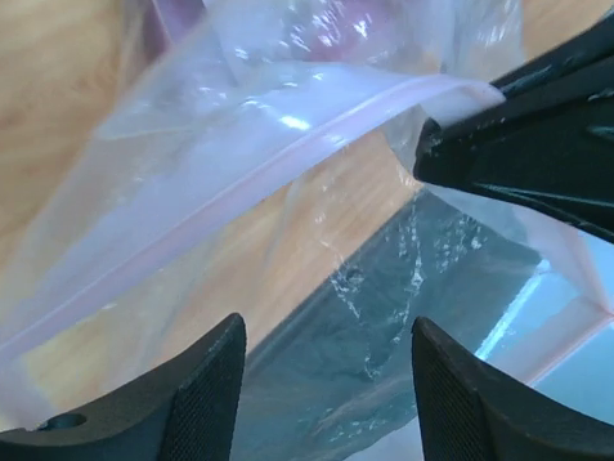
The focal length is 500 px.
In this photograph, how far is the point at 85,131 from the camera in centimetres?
26.6

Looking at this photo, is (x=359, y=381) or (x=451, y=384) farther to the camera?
(x=359, y=381)

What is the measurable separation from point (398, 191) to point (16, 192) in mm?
236

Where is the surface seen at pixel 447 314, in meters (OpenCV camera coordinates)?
(0.105, 0.063, 0.369)

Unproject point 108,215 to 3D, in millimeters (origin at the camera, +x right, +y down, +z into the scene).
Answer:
(-99, -7, 256)

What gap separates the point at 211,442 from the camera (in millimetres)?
104

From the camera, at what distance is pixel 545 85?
0.098 metres

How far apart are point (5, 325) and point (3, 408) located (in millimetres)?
39

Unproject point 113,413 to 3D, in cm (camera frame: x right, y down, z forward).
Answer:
(-3.0, 2.8, 7.7)

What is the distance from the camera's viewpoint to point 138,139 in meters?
0.273

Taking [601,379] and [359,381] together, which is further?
[601,379]

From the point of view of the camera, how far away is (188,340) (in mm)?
279

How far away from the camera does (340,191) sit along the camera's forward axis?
1.112 ft

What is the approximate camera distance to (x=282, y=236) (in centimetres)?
31.5

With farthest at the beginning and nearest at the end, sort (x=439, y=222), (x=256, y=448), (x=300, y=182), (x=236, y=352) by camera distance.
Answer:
(x=439, y=222) → (x=300, y=182) → (x=256, y=448) → (x=236, y=352)

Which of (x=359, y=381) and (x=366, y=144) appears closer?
(x=359, y=381)

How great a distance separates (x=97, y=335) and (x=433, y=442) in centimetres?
19.9

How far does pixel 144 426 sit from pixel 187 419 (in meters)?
0.017

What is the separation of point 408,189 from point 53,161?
23.0 centimetres

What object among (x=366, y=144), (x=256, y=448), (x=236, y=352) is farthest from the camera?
(x=366, y=144)

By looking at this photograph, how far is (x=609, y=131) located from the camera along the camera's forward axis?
9.2cm

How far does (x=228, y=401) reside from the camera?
0.120 metres

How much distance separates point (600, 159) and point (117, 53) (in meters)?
0.254
